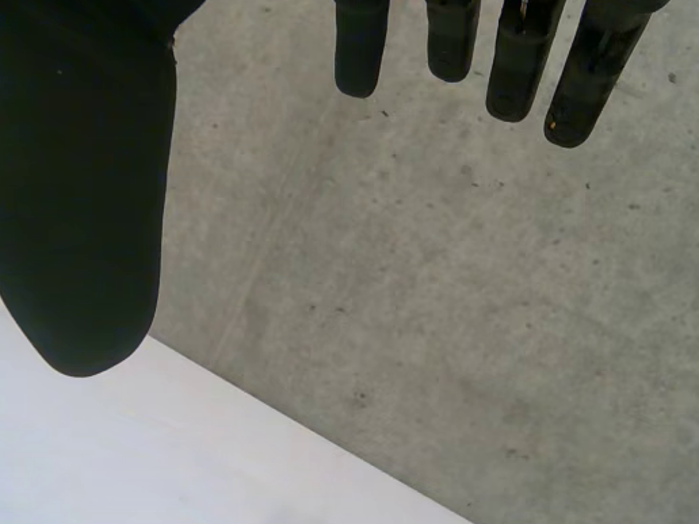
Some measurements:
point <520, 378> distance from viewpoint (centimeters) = 67.1
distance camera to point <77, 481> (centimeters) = 46.3
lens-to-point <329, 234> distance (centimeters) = 71.6
